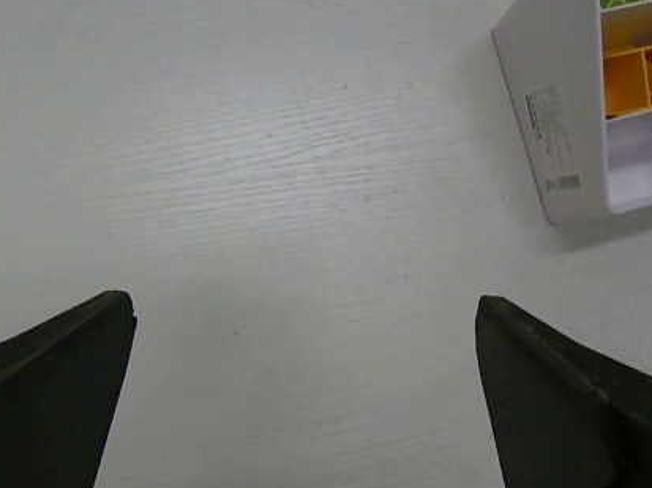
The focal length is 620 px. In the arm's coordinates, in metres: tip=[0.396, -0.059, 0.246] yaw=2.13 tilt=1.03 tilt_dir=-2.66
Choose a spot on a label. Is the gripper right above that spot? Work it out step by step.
Label: at (547, 114)
Spot straight below the gripper: (264, 321)
Gap right in the picture ≈ 0.162 m
Gap up in the picture ≈ 0.121 m
Picture right, in the arm's axes = (cos(yaw), sin(yaw)) = (cos(2.13), sin(2.13)) = (-0.531, 0.848)
Picture up, in the arm's axes = (-sin(yaw), cos(yaw)) = (-0.848, -0.531)
Move = gap right × picture right + gap up × picture up = 0.162 × (-0.531, 0.848) + 0.121 × (-0.848, -0.531) = (-0.189, 0.073) m
Target = tip + move = (0.396, -0.059) + (-0.189, 0.073) = (0.207, 0.014) m
Length of the move = √((-0.189)² + 0.073²) = 0.203 m
Lined up (within 0.02 m)? 0.203 ≥ 0.02, so no
